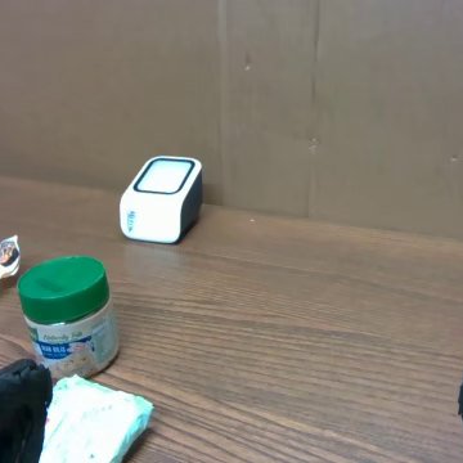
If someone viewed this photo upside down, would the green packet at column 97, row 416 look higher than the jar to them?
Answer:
yes
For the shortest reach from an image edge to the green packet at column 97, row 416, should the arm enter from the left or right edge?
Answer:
left
